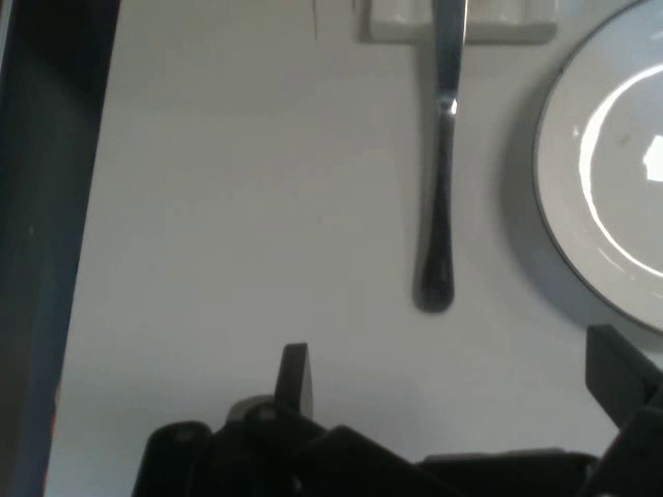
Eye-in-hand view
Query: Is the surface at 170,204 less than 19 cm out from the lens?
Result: no
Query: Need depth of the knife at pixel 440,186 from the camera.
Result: roughly 35.5 cm
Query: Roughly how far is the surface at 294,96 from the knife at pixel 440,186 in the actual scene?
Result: roughly 10.4 cm
